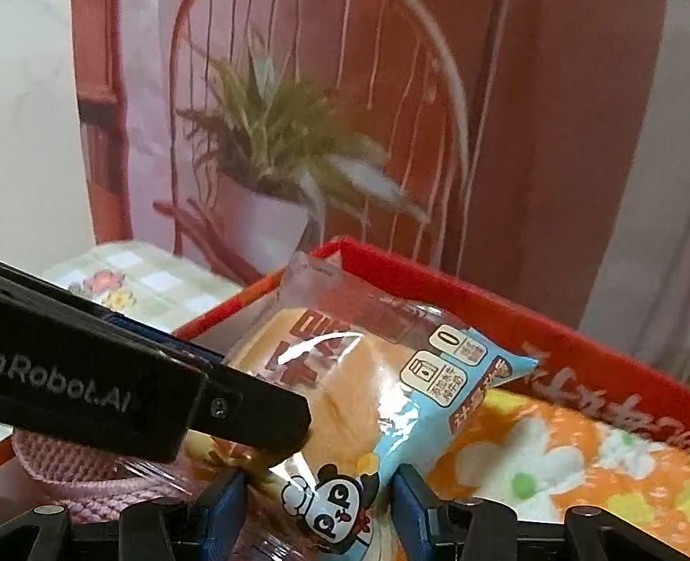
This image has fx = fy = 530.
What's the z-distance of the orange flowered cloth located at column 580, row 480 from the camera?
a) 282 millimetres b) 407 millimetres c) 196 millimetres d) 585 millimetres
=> c
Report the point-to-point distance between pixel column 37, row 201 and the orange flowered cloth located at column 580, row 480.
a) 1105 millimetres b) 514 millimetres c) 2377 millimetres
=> a
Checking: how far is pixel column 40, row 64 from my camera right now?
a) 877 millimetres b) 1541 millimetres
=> a
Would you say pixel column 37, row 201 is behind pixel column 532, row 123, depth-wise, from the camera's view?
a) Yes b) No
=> a
